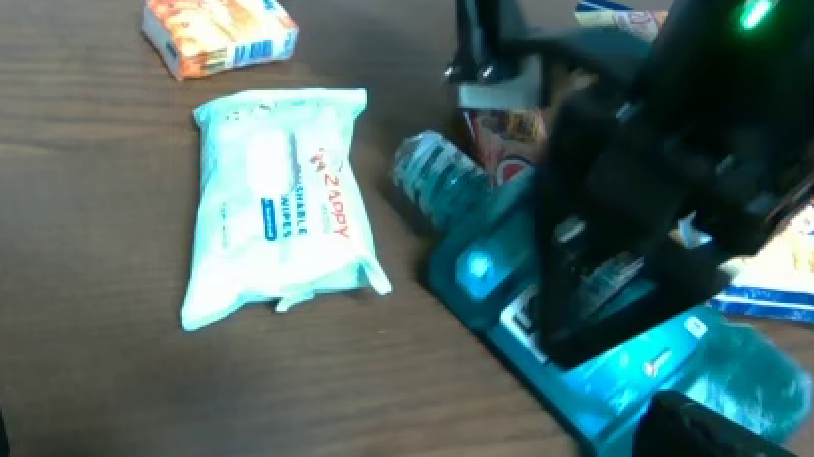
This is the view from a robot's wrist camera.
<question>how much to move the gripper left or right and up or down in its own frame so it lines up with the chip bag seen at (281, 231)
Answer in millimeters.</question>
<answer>Left by 13 millimetres, down by 59 millimetres.</answer>
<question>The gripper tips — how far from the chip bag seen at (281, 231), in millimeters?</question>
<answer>About 175 millimetres.</answer>
